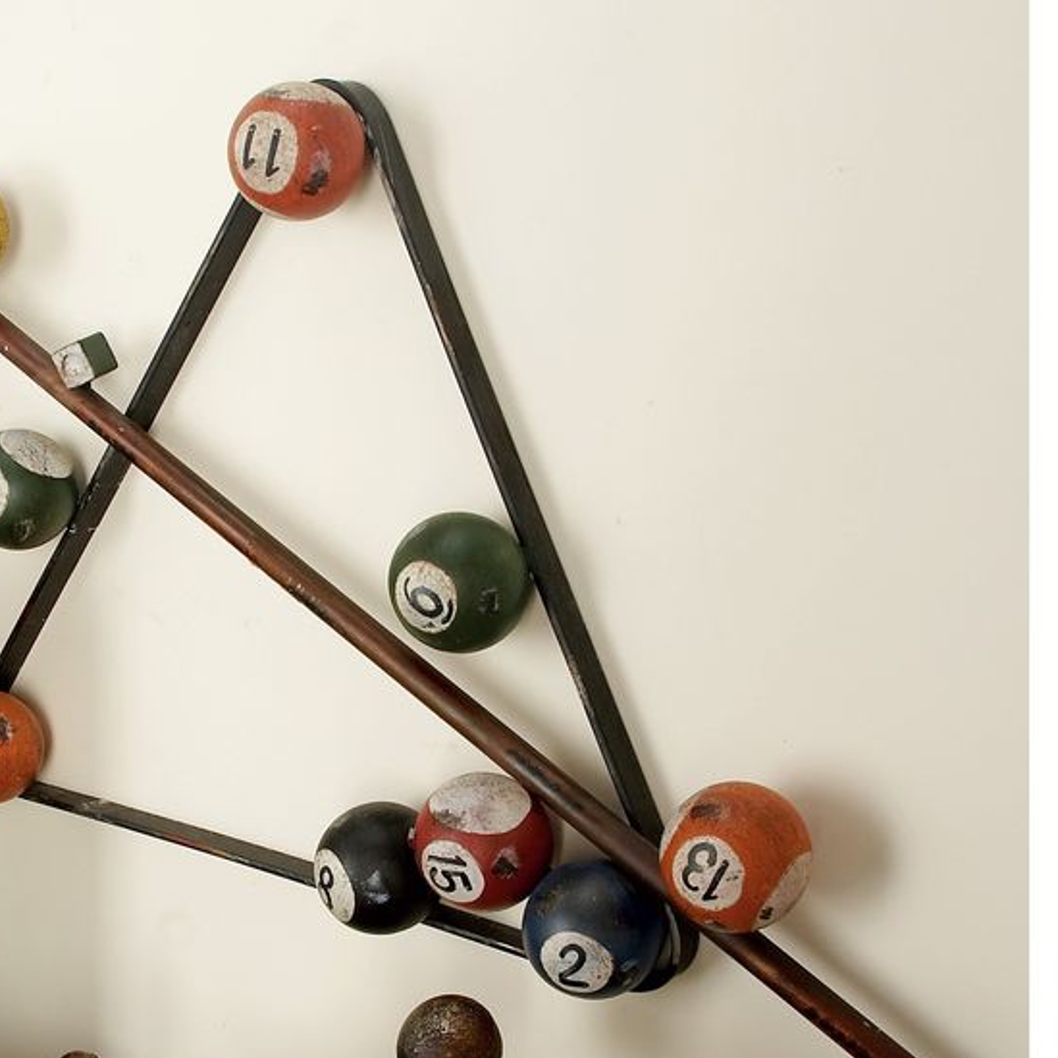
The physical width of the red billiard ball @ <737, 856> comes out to 0.08 m.
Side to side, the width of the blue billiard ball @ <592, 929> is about 0.08 m.
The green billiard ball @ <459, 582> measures 0.08 m across.
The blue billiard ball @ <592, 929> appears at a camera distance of 1.26 m.
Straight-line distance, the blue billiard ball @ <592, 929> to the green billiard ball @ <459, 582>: 0.20 m.
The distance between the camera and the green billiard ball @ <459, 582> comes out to 1.28 m.
